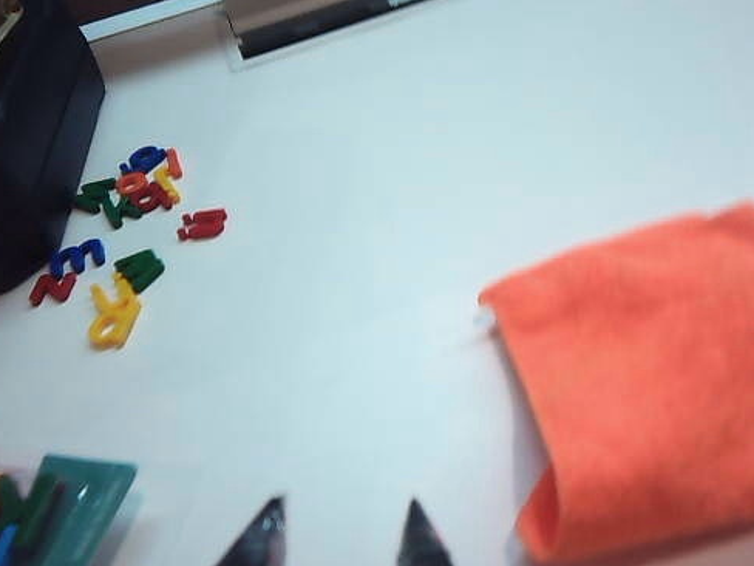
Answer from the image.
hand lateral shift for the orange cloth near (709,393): 4.8in to the right
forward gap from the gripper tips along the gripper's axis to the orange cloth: 5.6in
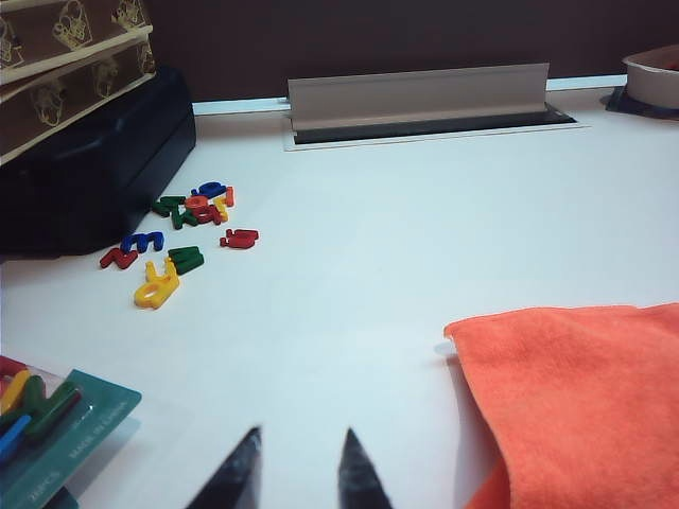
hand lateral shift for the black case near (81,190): 7.9in to the left
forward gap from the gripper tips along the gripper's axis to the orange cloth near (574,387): 4.6in
